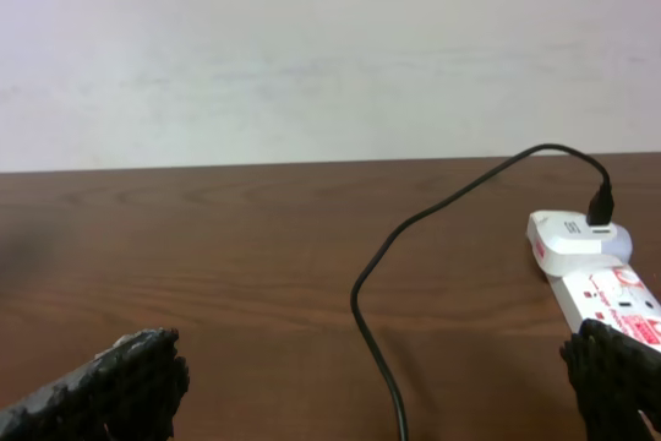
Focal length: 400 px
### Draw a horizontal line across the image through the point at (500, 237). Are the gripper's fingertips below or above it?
Below

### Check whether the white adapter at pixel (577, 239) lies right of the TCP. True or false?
True

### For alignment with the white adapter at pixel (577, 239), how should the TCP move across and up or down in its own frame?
16.6 centimetres to the right; 7.2 centimetres down

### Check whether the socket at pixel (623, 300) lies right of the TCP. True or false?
True

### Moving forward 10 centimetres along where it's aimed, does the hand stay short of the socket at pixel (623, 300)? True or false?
True

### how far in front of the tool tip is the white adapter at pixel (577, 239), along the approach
20.5 centimetres

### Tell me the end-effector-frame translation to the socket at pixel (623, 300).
19.3 centimetres to the right; 10.6 centimetres down; 17.1 centimetres forward

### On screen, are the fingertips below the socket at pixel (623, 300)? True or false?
True

